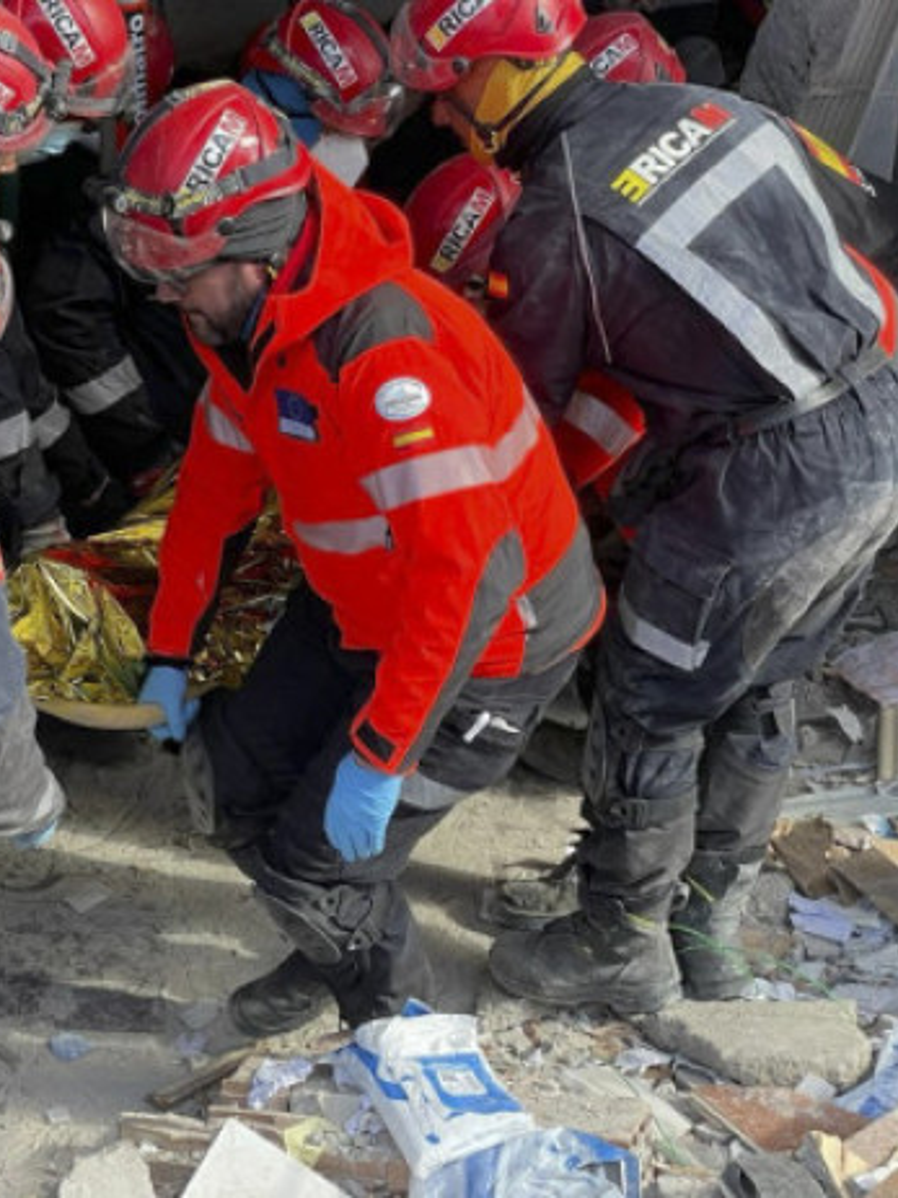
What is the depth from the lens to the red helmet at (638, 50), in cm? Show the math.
Edges: (575, 49), (675, 49)
True size parallel to the image plane ≈ 26.1 cm
Size in pixels = 675 - 575 = 100 px
Focal length ≈ 2160 px
Depth = focal length * true size / size in pixels = 2160 * 26.1 / 100 = 563.8 cm
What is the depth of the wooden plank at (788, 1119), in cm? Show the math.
Edges: (700, 1108), (865, 1125)
True size parallel to the image plane ≈ 34.8 cm
Size in pixels = sqrt((865 - 700)^2 + (1125 - 1108)^2) = 166 px
Depth = focal length * true size / size in pixels = 2160 * 34.8 / 166 = 452.8 cm
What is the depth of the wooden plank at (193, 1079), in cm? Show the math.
Edges: (151, 1108), (246, 1046)
True size parallel to the image plane ≈ 25.0 cm
Size in pixels = sqrt((246 - 151)^2 + (1108 - 1046)^2) = 113 px
Depth = focal length * true size / size in pixels = 2160 * 25.0 / 113 = 477.9 cm
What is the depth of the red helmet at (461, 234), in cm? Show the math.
Edges: (467, 153), (467, 297)
True size parallel to the image plane ≈ 34.6 cm
Size in pixels = 297 - 153 = 144 px
Depth = focal length * true size / size in pixels = 2160 * 34.6 / 144 = 519.0 cm
